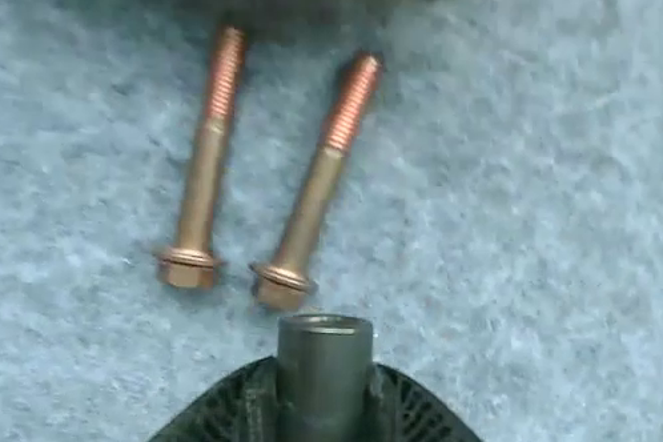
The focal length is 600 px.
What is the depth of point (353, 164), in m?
0.178
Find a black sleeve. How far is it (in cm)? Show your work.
Position in the image: (325, 342)
Edges: (277, 411), (366, 417)
Size in the image = √((366 - 277)² + (417 - 411)²) = 89 px
Actual size ≈ 1.7 cm
Distance from the camera = focal length × actual size / size in the image = 600 × 1.7 / 89 = 11.5 cm
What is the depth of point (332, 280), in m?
0.181
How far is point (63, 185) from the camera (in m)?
0.179
